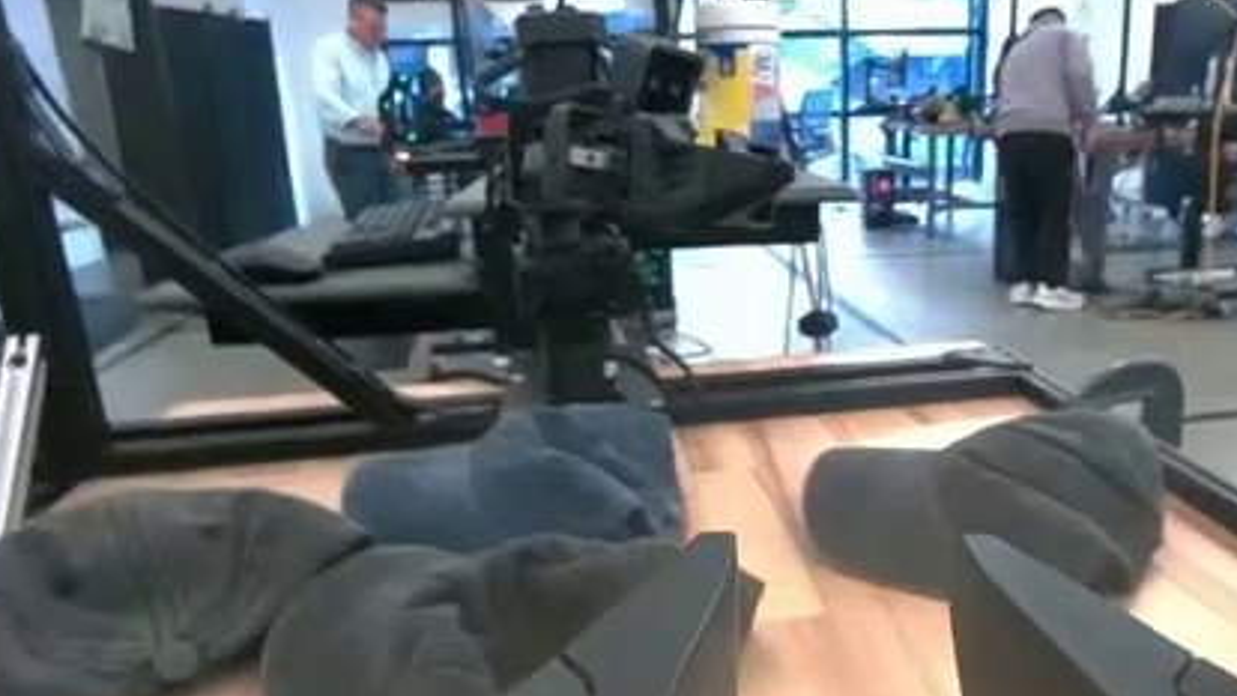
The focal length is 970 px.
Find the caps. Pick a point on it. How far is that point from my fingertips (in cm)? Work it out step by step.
Where the fingertips would meet: at (856, 574), depth ~ 10.9 cm
Caps: at (518, 476), depth ~ 54.1 cm
Ahead = object depth - fingertip depth = 54.1 - 10.9 = 43.2 cm
Right of the fingertips ~ -14.6 cm
Down from the fingertips ~ 1.9 cm
Straight-line distance = sqrt(ahead**2 + right**2 + down**2) = sqrt(43.2**2 + (-14.6)**2 + 1.9**2) = 45.6 cm
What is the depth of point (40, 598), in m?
0.43
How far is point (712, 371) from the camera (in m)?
0.85
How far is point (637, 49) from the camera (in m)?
0.60
